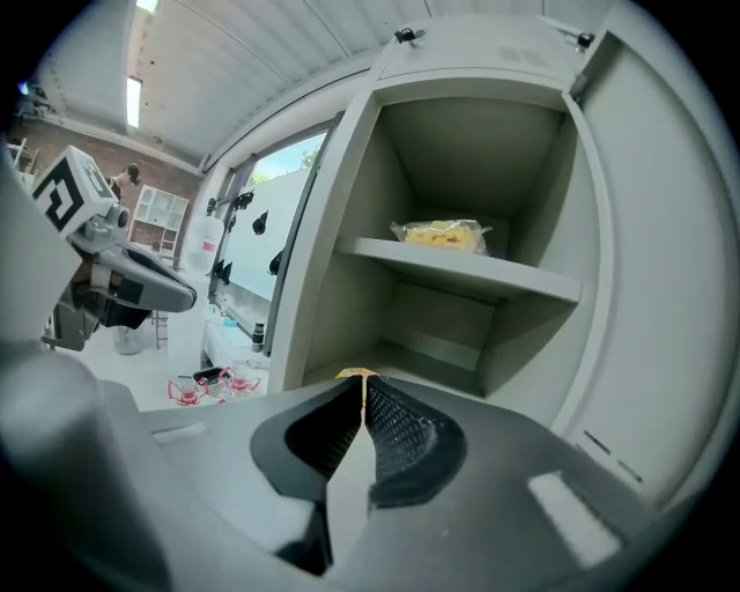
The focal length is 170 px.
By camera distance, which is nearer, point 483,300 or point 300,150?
point 483,300

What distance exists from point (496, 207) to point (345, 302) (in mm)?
450

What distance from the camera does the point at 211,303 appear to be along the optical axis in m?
1.648

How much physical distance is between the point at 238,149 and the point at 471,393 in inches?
134.96

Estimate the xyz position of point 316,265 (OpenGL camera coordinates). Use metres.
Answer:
(-0.052, 0.024, -0.172)

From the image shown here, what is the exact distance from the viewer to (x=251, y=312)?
4.898 ft

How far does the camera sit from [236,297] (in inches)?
65.62

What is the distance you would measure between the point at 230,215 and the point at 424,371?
287.2 centimetres

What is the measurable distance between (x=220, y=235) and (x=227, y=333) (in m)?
0.825

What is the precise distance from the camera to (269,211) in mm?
1487

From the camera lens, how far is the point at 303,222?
0.576 ft

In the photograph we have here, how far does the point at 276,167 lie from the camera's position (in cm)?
160.0

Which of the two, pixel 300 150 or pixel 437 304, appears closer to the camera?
pixel 437 304

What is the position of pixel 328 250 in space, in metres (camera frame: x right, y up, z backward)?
(-0.040, 0.041, -0.180)

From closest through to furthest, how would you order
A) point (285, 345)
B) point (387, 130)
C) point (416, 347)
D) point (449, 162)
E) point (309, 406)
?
point (309, 406) → point (285, 345) → point (387, 130) → point (449, 162) → point (416, 347)

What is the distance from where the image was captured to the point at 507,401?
183mm

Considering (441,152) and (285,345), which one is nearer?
(285,345)

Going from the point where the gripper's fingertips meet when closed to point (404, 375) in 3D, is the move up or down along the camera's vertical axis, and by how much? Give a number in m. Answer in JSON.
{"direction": "down", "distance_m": 0.120}

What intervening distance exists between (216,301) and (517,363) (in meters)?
2.537

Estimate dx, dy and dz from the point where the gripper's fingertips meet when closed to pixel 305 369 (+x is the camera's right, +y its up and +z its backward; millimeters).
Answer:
(-88, -71, -142)

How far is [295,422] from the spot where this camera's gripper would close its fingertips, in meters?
0.058

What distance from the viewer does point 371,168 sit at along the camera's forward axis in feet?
0.845

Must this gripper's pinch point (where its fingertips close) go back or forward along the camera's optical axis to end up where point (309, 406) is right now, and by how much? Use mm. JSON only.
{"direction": "back", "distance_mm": 42}

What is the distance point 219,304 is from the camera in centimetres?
167.0

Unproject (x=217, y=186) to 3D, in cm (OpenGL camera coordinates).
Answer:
(-264.7, 182.1, -226.0)

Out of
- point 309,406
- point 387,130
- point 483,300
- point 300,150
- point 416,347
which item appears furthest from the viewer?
point 300,150

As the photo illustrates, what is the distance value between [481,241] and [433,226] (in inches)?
2.21
